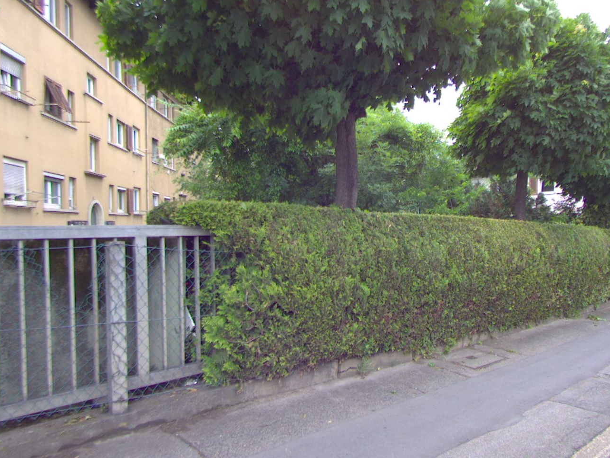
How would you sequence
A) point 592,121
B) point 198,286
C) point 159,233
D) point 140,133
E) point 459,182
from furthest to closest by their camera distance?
point 140,133 > point 459,182 > point 592,121 > point 198,286 > point 159,233

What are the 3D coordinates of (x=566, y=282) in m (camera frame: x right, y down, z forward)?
(4.40, 0.86, 7.80)

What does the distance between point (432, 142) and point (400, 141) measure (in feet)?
2.81

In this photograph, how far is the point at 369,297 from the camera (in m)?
4.51

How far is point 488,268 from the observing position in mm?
5999

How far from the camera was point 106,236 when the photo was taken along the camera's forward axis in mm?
3259

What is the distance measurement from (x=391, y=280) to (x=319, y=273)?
101cm

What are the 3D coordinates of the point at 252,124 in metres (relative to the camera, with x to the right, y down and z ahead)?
(-0.58, -1.10, 5.24)

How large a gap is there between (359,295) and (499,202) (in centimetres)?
997

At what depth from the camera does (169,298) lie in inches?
142

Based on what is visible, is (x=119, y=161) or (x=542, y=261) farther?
(x=119, y=161)

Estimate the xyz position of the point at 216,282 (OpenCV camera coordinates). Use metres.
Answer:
(-0.69, 0.40, 3.67)

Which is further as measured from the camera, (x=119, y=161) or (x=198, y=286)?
(x=119, y=161)

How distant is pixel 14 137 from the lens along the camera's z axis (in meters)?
13.7

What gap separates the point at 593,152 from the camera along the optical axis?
762 cm

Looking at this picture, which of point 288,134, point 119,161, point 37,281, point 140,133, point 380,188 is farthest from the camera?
point 140,133

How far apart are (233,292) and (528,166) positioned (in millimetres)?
5675

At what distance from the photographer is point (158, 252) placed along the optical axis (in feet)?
11.5

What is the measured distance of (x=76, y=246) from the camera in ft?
9.91

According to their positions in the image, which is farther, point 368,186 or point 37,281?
point 368,186

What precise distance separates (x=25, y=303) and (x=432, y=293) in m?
3.88

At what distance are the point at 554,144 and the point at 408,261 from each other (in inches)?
143

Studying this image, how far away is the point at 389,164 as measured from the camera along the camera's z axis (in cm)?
1205
